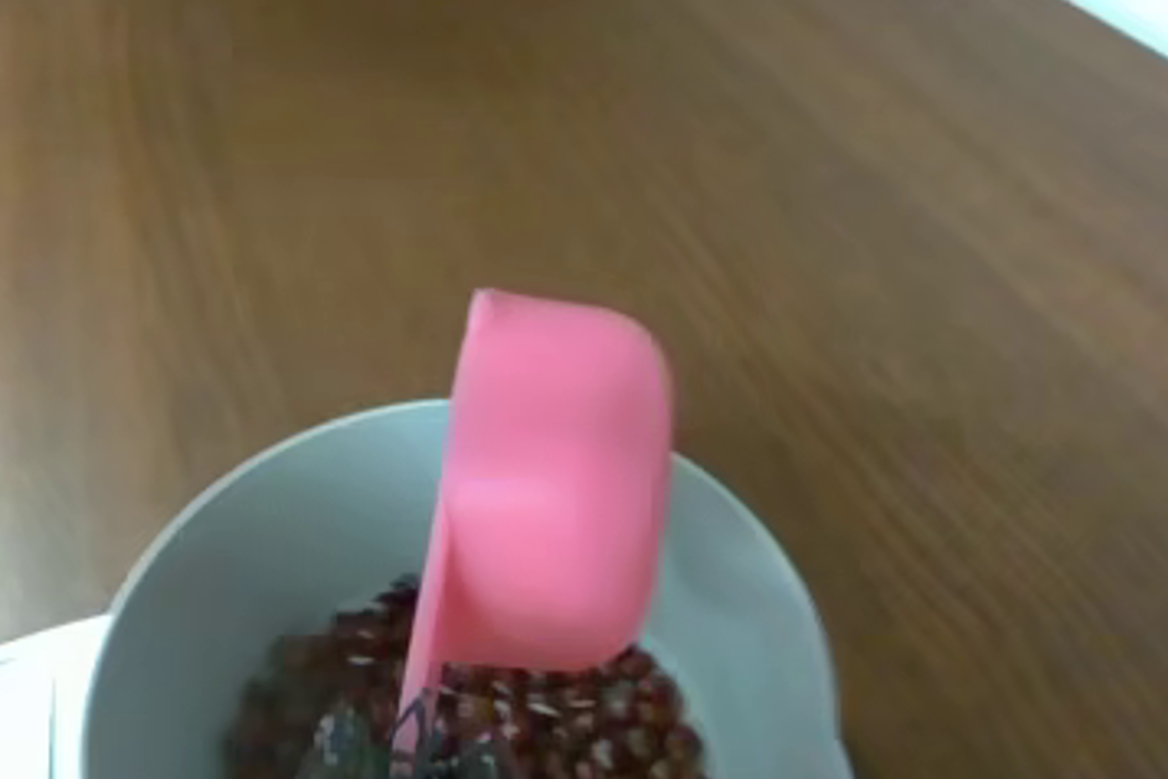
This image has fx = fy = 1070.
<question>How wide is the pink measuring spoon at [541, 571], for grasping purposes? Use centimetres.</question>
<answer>Maybe 2.5 cm.</answer>
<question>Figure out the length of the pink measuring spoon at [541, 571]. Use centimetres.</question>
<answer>It measures roughly 4.2 cm.</answer>
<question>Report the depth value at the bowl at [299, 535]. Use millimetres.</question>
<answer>Close to 214 mm.</answer>
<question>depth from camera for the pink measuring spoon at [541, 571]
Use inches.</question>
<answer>4.6 in or so.</answer>
